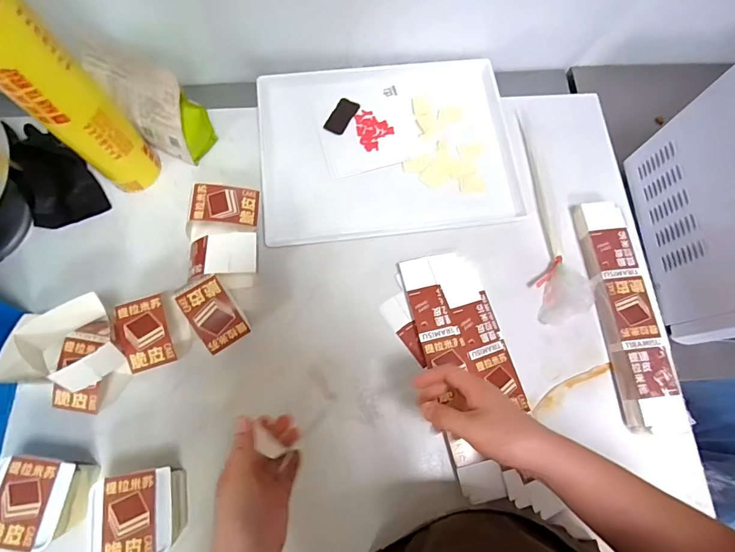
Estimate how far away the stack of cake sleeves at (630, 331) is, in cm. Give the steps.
Edge pixels: (597, 202), (660, 432)
Physical size ≈ 36.1 cm
Size in the image = √((660 − 597)² + (432 − 202)²) = 238 px
Focal length ≈ 410 px
Depth = focal length × physical size ÷ size in the image = 410 × 36.1 ÷ 238 = 62.2 cm
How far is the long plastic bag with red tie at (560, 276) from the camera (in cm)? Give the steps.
Edge pixels: (517, 118), (583, 314)
Physical size ≈ 33.8 cm
Size in the image = √((583 − 517)² + (314 − 118)²) = 207 px
Depth = focal length × physical size ÷ size in the image = 410 × 33.8 ÷ 207 = 66.9 cm
